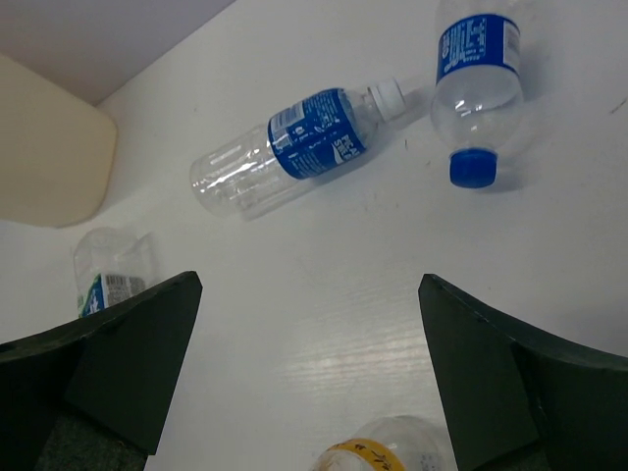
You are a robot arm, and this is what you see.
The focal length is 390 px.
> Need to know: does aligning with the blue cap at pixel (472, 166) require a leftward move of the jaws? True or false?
False
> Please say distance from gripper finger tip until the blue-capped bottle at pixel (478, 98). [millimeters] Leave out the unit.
192
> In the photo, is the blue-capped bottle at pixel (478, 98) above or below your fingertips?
Above
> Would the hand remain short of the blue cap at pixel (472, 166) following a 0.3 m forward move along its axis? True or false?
False
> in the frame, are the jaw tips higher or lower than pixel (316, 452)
Higher
